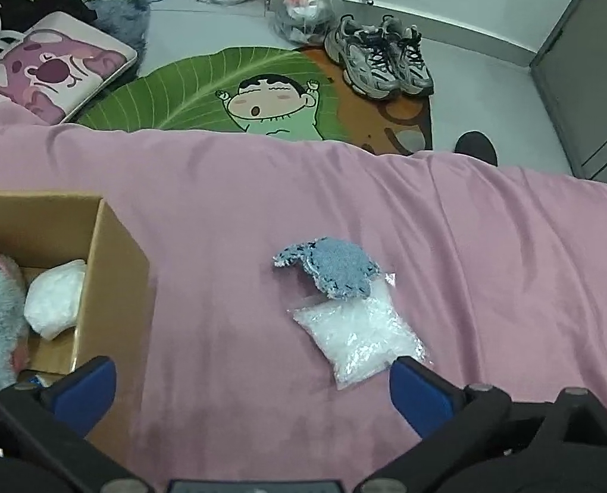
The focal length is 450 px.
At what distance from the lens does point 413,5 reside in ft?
3.773

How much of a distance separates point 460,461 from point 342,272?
203 mm

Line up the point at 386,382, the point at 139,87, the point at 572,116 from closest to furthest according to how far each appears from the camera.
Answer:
the point at 386,382 → the point at 139,87 → the point at 572,116

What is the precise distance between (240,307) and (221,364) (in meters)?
0.040

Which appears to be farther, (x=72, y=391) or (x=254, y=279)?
(x=254, y=279)

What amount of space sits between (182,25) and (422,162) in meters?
0.945

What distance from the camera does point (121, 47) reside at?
0.872m

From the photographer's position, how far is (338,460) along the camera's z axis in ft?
0.818

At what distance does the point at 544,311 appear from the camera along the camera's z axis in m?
0.320

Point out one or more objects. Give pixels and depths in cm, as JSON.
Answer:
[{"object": "blue-grey knitted cloth", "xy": [330, 264], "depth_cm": 27.4}, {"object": "pink bed cover", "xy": [497, 240], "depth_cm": 34.2}, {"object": "cardboard box", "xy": [116, 240], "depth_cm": 19.9}, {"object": "green cartoon mat", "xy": [259, 97], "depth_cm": 96.2}, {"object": "pink pillow", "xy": [44, 68], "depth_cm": 76.6}]

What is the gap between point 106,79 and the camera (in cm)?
84.2

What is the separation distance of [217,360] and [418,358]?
0.126 metres

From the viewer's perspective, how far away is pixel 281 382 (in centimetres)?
26.6

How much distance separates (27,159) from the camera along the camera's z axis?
0.289m

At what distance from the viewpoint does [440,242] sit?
324 millimetres

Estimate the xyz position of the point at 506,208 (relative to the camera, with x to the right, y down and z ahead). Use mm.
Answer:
(179, -34, 359)

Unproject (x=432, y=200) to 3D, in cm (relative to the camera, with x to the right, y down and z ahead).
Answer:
(10.2, -3.6, 33.8)

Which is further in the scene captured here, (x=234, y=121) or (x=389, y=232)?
(x=234, y=121)
